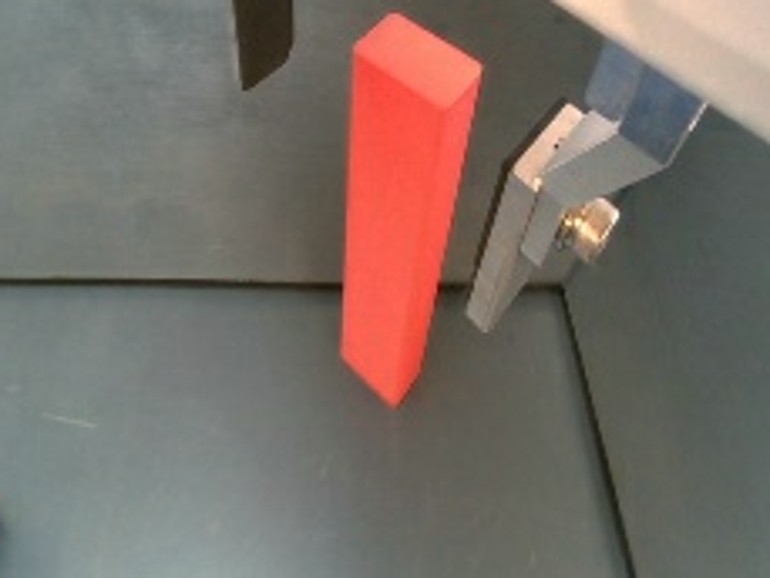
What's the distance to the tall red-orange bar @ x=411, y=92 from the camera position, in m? 0.178
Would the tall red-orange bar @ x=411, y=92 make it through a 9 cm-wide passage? Yes.
